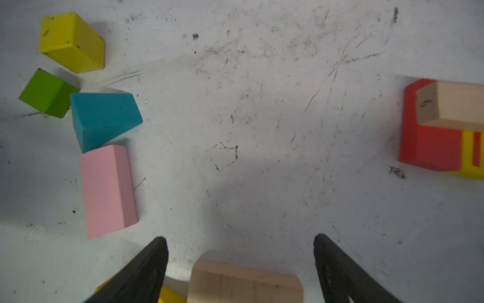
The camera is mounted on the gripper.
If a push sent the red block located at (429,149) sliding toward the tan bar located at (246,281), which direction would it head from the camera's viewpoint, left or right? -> left
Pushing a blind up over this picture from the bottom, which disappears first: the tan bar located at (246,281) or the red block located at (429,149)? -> the tan bar
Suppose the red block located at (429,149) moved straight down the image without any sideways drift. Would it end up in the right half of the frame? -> yes
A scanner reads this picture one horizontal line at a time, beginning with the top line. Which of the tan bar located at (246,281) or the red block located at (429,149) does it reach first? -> the red block
